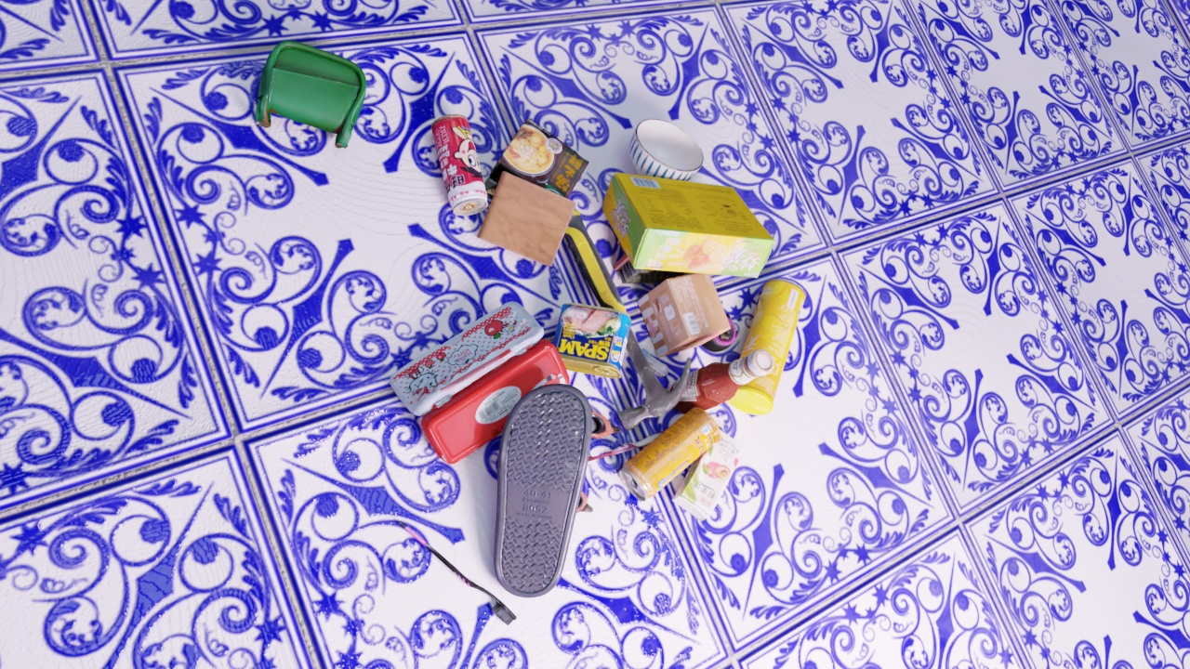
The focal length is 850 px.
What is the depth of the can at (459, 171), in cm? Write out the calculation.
Edge pixels: (447, 115), (473, 214)
Physical size across the line of sight ≈ 14.4 cm
Size in pixels = √((473 − 447)² + (214 − 115)²) = 102 px
Distance = focal length × physical size ÷ size in pixels = 850 × 14.4 ÷ 102 = 120.0 cm
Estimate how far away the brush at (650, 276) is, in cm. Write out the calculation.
Edge pixels: (619, 256), (681, 275)
Physical size across the line of sight ≈ 9.7 cm
Size in pixels = √((681 − 619)² + (275 − 256)²) = 65 px
Distance = focal length × physical size ÷ size in pixels = 850 × 9.7 ÷ 65 = 126.8 cm
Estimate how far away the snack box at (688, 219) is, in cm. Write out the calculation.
Edge pixels: (605, 217), (773, 240)
Physical size across the line of sight ≈ 24.7 cm
Size in pixels = √((773 − 605)² + (240 − 217)²) = 170 px
Distance = focal length × physical size ÷ size in pixels = 850 × 24.7 ÷ 170 = 123.5 cm
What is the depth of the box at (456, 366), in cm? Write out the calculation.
Edge pixels: (421, 428), (551, 342)
Physical size across the line of sight ≈ 19.9 cm
Size in pixels = √((551 − 421)² + (428 − 342)²) = 156 px
Distance = focal length × physical size ÷ size in pixels = 850 × 19.9 ÷ 156 = 108.4 cm
